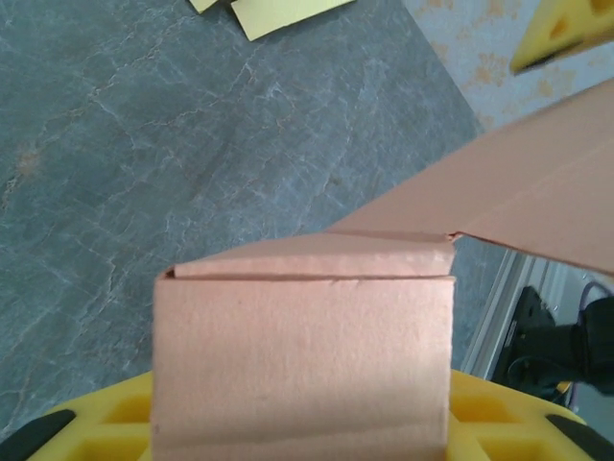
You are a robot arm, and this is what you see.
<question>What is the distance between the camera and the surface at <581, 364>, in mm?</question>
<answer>I'd estimate 385 millimetres.</answer>
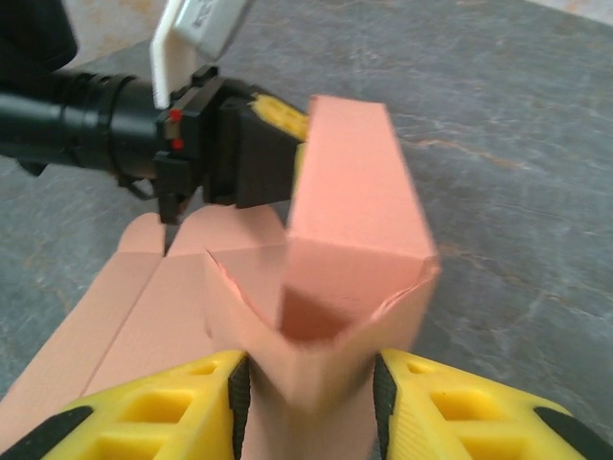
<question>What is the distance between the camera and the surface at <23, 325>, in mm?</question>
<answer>I'd estimate 266 millimetres.</answer>
